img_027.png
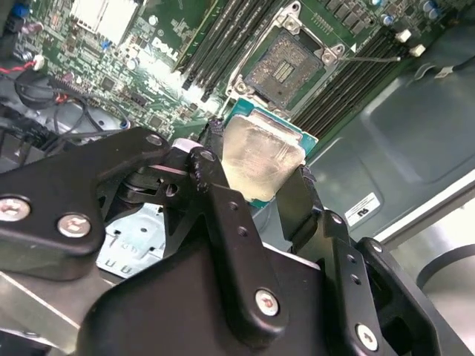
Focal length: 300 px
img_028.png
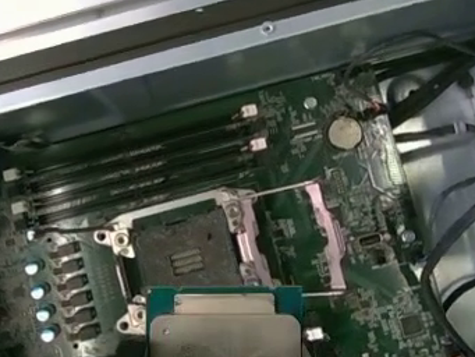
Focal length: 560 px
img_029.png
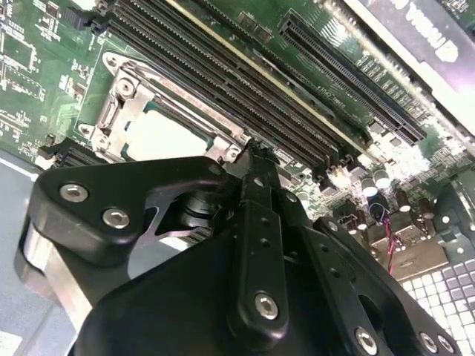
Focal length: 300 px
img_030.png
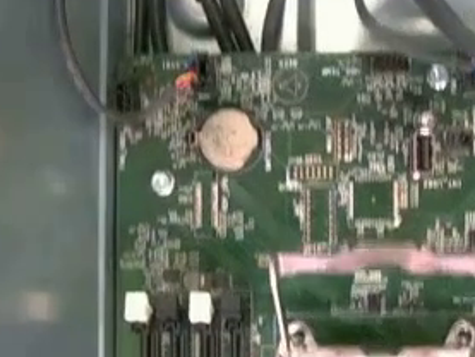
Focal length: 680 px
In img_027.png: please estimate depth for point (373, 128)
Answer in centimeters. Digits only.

27.8

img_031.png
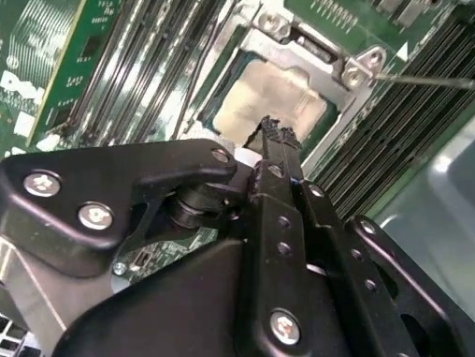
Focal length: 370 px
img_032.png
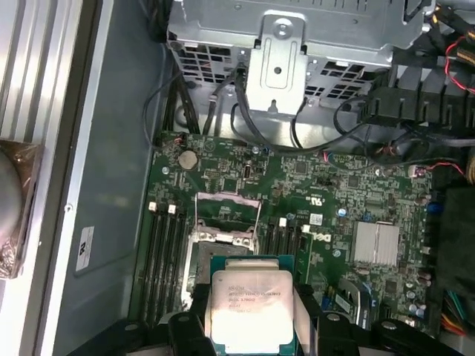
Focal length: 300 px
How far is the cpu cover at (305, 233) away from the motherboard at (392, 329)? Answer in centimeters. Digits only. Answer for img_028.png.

7.7

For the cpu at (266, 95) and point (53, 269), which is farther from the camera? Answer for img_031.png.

cpu at (266, 95)

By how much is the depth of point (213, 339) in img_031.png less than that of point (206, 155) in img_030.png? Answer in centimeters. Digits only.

17.0

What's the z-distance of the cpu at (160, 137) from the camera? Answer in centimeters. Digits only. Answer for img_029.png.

17.1

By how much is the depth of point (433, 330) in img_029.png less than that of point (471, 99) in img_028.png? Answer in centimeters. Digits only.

29.0

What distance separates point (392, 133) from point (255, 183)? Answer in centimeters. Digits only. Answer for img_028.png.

9.0

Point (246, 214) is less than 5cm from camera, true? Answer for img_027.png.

no

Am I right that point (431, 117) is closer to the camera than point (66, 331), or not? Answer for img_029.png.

yes

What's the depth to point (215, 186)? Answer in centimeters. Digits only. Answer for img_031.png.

10.8

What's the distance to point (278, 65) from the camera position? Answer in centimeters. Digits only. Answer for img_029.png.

13.9

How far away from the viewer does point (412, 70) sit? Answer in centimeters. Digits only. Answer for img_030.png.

22.5

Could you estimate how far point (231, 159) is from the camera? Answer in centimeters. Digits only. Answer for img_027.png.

14.7

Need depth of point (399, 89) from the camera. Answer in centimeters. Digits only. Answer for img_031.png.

17.3

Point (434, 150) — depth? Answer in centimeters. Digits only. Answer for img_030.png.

22.3

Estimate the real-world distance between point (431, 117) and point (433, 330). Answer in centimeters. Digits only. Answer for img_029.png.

10.7

